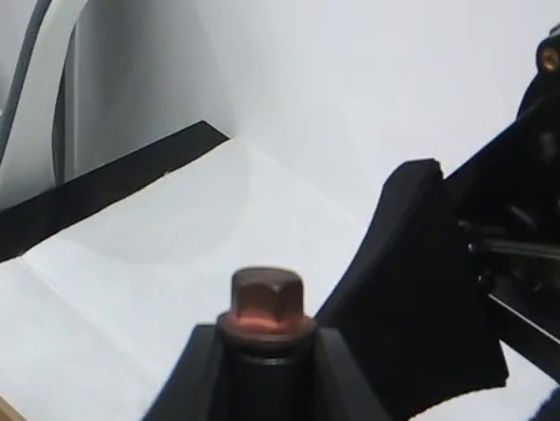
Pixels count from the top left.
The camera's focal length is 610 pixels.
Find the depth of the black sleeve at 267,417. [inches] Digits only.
4.1
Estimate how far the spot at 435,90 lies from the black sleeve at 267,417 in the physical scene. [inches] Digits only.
17.1
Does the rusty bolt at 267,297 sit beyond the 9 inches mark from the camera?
No
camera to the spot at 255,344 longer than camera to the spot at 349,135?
No
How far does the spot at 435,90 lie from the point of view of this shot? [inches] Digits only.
19.6
